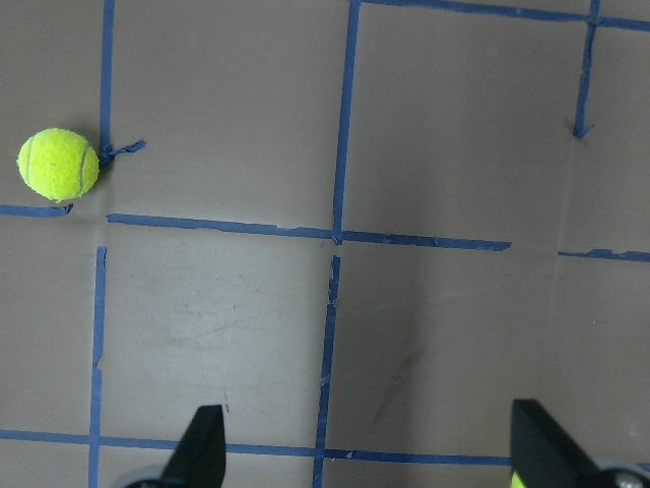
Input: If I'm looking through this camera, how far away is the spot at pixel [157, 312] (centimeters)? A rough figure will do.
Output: Roughly 49 centimeters
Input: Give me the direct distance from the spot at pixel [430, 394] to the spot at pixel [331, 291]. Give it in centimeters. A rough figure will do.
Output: Roughly 16 centimeters
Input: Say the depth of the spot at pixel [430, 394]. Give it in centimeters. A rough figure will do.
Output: Roughly 51 centimeters
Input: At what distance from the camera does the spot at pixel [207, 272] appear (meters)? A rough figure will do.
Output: Roughly 0.49 meters
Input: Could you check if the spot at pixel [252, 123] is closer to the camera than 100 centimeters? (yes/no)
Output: Yes
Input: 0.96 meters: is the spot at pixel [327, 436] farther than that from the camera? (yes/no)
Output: No
